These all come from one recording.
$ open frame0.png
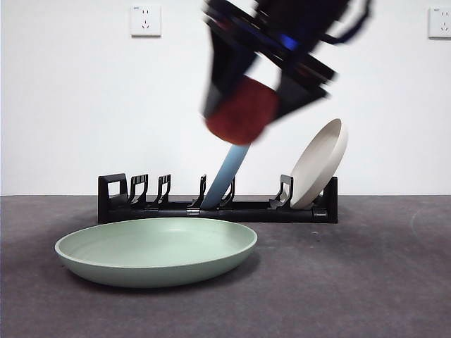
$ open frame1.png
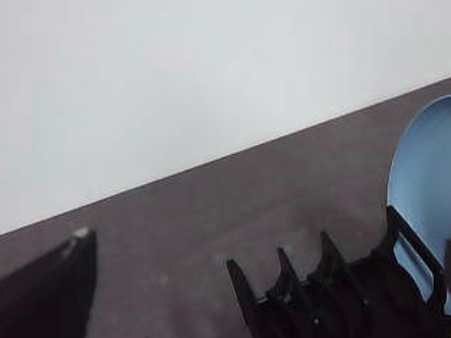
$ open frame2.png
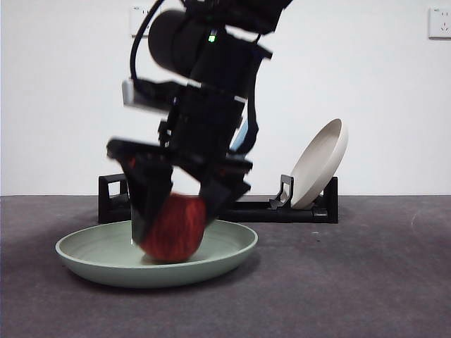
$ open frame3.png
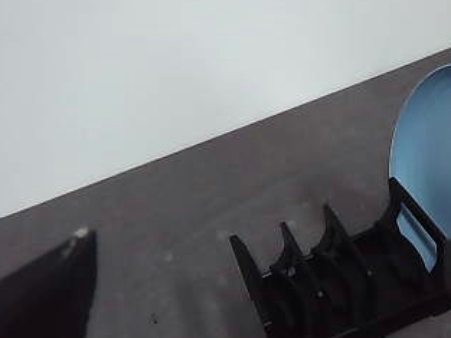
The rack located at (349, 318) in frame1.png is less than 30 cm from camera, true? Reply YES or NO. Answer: NO.
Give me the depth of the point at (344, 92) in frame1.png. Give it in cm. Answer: Measured from the camera, the point at (344, 92) in frame1.png is 91.9 cm away.
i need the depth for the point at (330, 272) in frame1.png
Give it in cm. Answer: Along the camera's viewing axis, the point at (330, 272) in frame1.png is 67.0 cm out.
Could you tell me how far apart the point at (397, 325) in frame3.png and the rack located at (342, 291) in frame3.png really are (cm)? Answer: The actual distance between the point at (397, 325) in frame3.png and the rack located at (342, 291) in frame3.png is close to 6.0 cm.
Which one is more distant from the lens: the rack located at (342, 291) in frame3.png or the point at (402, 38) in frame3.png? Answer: Ranking the rack located at (342, 291) in frame3.png and the point at (402, 38) in frame3.png by depth, the farther comes out as the point at (402, 38) in frame3.png.
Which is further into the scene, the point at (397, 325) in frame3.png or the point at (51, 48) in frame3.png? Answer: Out of the point at (397, 325) in frame3.png and the point at (51, 48) in frame3.png, the one further from the camera is the point at (51, 48) in frame3.png.
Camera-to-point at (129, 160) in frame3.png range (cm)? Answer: From the lens, the point at (129, 160) in frame3.png is about 91.8 cm away.
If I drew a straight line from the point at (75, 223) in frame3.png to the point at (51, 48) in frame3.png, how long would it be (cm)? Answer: In the real scene, the point at (75, 223) in frame3.png and the point at (51, 48) in frame3.png are separated by 22.4 cm, point to point.
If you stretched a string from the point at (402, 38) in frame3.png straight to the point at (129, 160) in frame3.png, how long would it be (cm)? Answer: Between the point at (402, 38) in frame3.png and the point at (129, 160) in frame3.png, the distance is 42.1 cm.
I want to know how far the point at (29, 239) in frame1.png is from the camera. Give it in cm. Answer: The camera sees the point at (29, 239) in frame1.png at a depth of 89.7 cm.
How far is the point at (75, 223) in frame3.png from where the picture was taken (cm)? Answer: The depth of the point at (75, 223) in frame3.png is 86.1 cm.
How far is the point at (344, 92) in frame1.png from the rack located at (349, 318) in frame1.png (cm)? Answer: A straight line from the point at (344, 92) in frame1.png to the rack located at (349, 318) in frame1.png would be 39.2 cm long.
